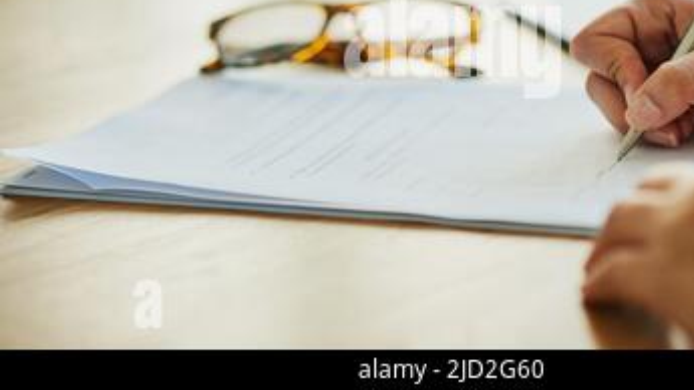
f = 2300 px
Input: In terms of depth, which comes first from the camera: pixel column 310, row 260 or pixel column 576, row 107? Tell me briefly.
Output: Closer: pixel column 310, row 260
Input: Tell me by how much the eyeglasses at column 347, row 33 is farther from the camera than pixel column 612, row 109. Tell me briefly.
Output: The eyeglasses at column 347, row 33 is 17.6 cm farther back.
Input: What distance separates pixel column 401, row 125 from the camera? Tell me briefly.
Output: 101.4 cm.
